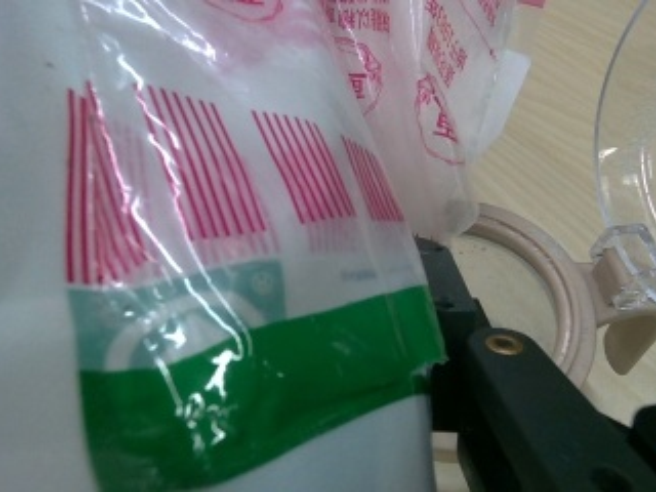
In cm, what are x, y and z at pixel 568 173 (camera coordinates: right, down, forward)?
(14.6, -4.4, 25.8)

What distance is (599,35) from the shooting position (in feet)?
1.073

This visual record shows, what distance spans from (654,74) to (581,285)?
0.190 ft

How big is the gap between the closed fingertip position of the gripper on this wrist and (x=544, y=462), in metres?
0.065

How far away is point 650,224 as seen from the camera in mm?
110

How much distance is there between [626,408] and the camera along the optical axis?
0.596 ft

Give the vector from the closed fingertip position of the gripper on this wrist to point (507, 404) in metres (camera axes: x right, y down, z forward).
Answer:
(0.006, 0.015, -0.053)

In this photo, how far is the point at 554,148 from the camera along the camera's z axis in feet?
0.891

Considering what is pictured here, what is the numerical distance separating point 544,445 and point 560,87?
31.9 centimetres

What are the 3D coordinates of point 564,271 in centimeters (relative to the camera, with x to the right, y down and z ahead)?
(7.0, 0.8, 12.5)

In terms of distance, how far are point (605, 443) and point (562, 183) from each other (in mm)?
239

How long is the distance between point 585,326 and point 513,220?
3.9 centimetres

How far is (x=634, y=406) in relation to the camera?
7.13 inches

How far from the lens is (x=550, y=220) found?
0.242 m

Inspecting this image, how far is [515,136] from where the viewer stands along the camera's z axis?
0.284m

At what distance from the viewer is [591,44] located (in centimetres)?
32.3

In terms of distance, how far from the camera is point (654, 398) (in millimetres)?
181

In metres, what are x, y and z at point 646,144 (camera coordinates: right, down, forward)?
(0.085, -0.027, 0.111)

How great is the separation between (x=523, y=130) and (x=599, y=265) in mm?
190
